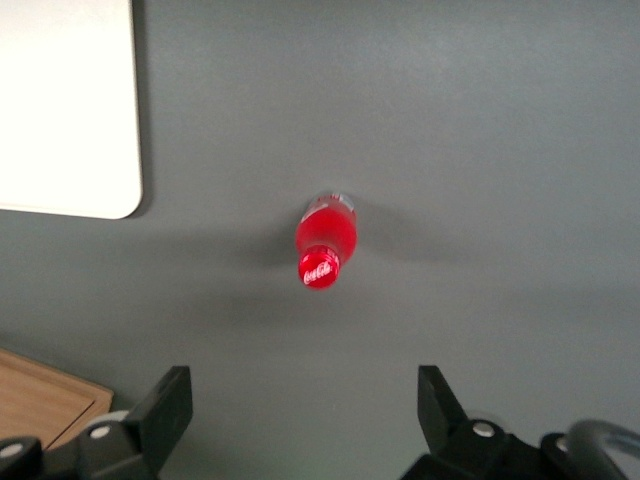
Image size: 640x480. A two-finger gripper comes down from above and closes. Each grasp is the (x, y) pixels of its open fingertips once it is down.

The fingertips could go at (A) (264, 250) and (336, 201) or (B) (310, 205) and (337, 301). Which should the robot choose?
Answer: B

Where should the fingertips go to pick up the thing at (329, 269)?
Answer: [[285, 242], [357, 256]]

